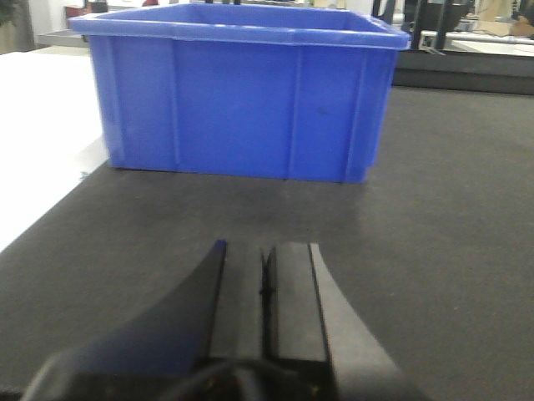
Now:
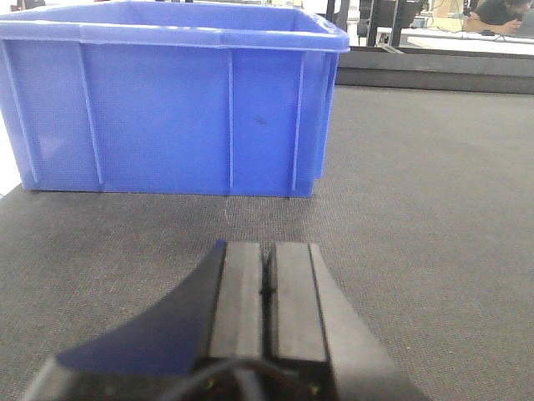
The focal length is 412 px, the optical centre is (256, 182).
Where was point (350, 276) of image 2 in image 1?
[402, 249]
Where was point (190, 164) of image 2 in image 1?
[256, 149]
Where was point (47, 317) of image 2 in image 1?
[149, 263]
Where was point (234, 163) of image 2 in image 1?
[295, 149]
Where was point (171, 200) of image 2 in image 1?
[238, 180]
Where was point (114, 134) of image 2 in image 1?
[193, 120]
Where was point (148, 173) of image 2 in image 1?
[219, 155]
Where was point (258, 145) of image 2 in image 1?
[318, 134]
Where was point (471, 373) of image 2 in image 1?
[511, 329]
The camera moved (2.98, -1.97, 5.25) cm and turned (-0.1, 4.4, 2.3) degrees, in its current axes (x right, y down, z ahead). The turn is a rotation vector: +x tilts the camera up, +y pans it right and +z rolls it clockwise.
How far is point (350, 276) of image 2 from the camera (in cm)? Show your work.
Match in image 1: (402, 249)
Lens distortion: small
Without the rotation = (402, 249) rotated by (0.1, -4.4, -2.3) degrees = (370, 242)
Parallax in y = 242 - 276 = -34 px
Pixels from centre = 242 - 182 = 60 px
Depth = (focal length · move down - pixels from centre · move ahead) / parallax = (412 · (-1.97) - 60 · 5.25) / (-34) = (-811.64 - 315) / (-34) = -1126.64 / (-34) = 33.1 cm
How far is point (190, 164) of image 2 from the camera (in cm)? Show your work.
Match in image 1: (256, 149)
Lens distortion: small
Without the rotation = (256, 149) rotated by (0.1, -4.4, -2.3) degrees = (223, 149)
Parallax in x = 223 - 190 = 33 px
Pixels from centre = 223 - 256 = -33 px
Depth = (focal length · move right - pixels from centre · move ahead) / parallax = (412 · 2.98 - (-33) · 5.25) / 33 = (1227.76 - (-173.25)) / 33 = 1401.01 / 33 = 42.5 cm
